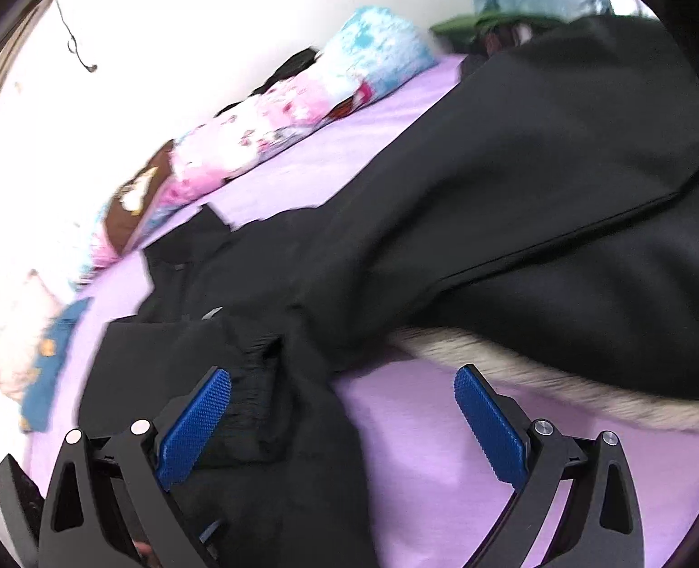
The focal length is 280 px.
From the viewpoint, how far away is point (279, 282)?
25.9 centimetres

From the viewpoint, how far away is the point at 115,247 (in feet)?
2.568

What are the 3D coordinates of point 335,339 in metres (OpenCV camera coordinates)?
(-0.009, 0.037, 0.186)

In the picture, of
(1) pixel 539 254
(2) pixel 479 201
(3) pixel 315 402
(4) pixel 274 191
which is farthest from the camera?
(4) pixel 274 191

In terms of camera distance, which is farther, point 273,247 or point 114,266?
point 114,266

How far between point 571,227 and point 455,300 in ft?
0.231

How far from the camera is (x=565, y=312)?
101mm

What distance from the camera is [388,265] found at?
0.516 feet

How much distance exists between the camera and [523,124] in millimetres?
117

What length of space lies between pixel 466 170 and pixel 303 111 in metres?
0.656

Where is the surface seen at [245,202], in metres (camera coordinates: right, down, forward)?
(-0.231, -0.183, 0.576)

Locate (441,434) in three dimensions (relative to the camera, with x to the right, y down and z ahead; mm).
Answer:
(66, 106, 170)

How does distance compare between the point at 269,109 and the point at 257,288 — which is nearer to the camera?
the point at 257,288

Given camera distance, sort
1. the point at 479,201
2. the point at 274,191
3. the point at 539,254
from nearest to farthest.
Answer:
the point at 539,254 → the point at 479,201 → the point at 274,191

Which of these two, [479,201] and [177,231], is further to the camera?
[177,231]

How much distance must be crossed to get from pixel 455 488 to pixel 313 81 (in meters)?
0.863

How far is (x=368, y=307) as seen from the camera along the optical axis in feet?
0.555

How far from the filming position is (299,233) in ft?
1.003

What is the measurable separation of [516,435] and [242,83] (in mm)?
1253

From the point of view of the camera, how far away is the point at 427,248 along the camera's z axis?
14.4cm

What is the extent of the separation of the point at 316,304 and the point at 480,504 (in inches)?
7.05

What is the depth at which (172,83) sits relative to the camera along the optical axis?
760 mm

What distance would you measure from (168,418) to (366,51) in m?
0.823
